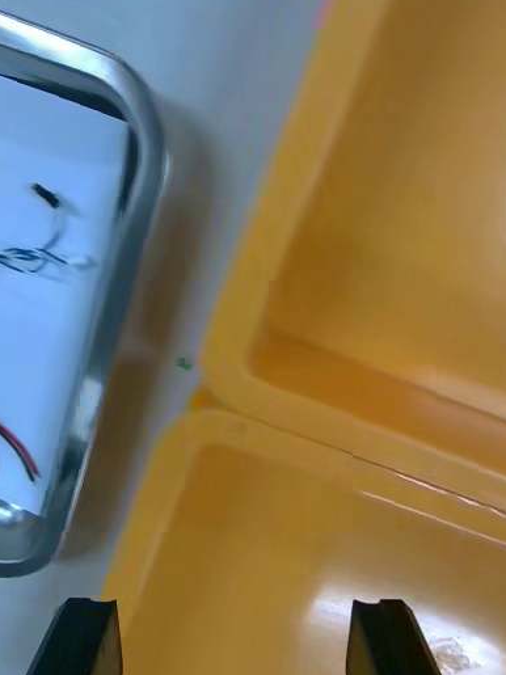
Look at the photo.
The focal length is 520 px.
depth of the tray at (151, 156)
207 millimeters
depth of the spot at pixel (376, 287)
248 millimeters
depth of the spot at pixel (480, 84)
224 millimeters
depth of the spot at pixel (176, 553)
290 millimeters
depth of the spot at pixel (409, 290)
247 millimeters
depth of the spot at pixel (197, 570)
292 millimeters
Please estimate how far the spot at pixel (480, 84) lies from the tray at (151, 156).
141 millimeters
What's the distance from my viewpoint to the spot at pixel (277, 43)?
224 millimeters
